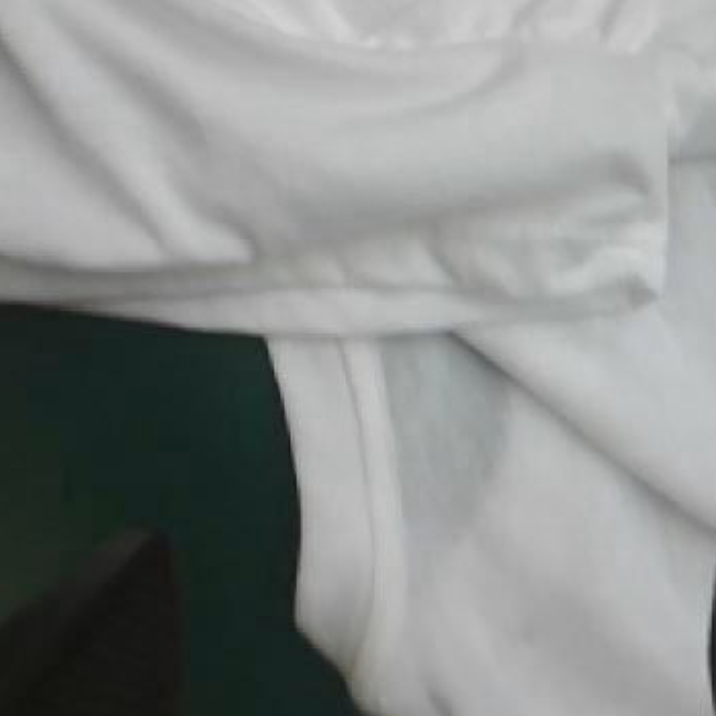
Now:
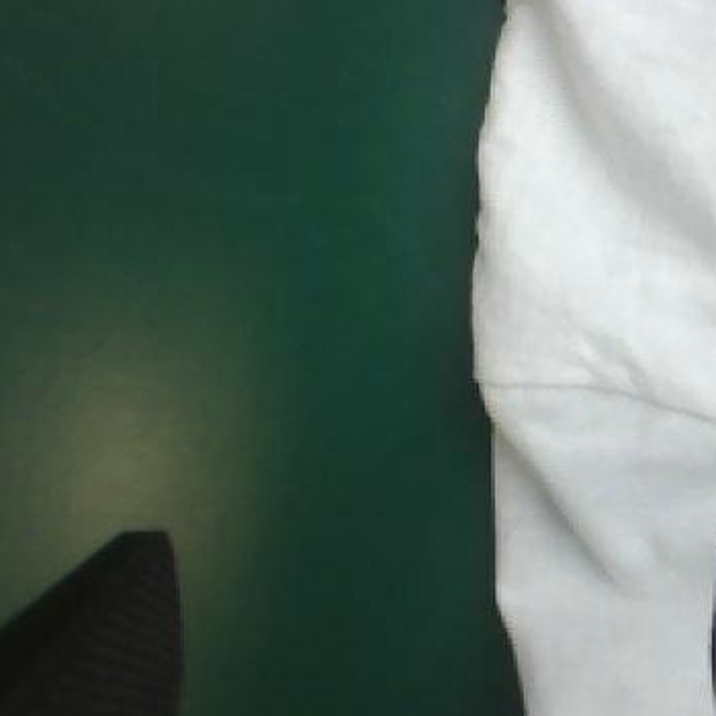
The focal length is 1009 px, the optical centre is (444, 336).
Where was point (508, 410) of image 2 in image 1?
out of view
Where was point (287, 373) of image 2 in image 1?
out of view
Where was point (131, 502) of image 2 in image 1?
out of view
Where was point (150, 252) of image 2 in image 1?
out of view
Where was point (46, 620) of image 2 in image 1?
on the gripper
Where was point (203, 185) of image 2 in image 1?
out of view
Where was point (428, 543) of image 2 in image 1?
out of view
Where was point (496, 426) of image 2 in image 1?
out of view
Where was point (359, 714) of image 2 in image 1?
out of view
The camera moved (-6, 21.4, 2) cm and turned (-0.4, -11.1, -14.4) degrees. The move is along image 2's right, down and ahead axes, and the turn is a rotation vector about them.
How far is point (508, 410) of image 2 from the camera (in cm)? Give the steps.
Match in image 1: out of view, so can't triangulate
Depth by eye ≈ 22.5 cm
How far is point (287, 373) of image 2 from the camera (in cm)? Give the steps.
Match in image 1: out of view, so can't triangulate
Depth by eye ≈ 23.7 cm
